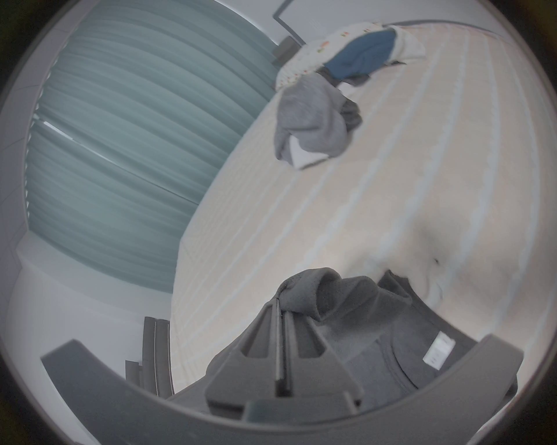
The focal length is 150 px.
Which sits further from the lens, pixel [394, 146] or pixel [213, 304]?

pixel [213, 304]

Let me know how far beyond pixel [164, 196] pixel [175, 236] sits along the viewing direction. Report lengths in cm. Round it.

around 26 centimetres

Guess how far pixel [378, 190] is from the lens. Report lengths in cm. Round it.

around 18 centimetres

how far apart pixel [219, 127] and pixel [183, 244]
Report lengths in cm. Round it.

around 104 centimetres

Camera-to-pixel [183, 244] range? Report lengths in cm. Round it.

around 111 centimetres

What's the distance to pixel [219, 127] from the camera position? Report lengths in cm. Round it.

around 111 centimetres

